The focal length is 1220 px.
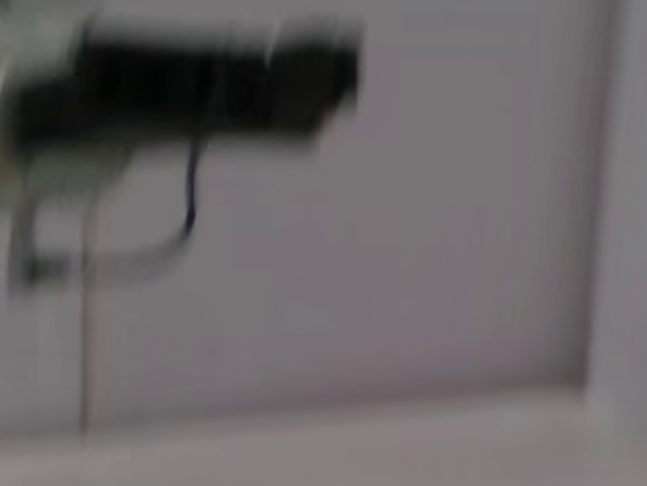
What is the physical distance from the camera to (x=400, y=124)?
2.949 ft

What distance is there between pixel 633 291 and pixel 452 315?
14.6cm

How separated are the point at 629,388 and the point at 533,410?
77mm

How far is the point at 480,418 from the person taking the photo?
91.8 centimetres

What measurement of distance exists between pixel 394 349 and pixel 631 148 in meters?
0.241

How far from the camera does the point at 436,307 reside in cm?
95.8

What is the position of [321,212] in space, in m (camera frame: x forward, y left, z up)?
(0.903, 0.002, 0.022)

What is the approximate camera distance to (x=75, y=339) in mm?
875

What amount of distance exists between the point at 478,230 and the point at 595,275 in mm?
108

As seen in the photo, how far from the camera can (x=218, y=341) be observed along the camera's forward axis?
0.910 m

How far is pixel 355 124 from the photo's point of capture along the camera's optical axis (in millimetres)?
888

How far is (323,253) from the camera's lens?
0.914 m

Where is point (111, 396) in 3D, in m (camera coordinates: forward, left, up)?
(0.898, 0.150, -0.109)

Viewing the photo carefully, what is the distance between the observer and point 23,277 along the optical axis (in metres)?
0.852

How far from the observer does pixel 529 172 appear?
0.945 meters

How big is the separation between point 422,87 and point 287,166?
0.381 feet

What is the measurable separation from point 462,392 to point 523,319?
7.6 centimetres

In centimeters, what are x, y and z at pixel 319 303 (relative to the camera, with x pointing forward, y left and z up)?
(92.6, 0.3, -4.6)
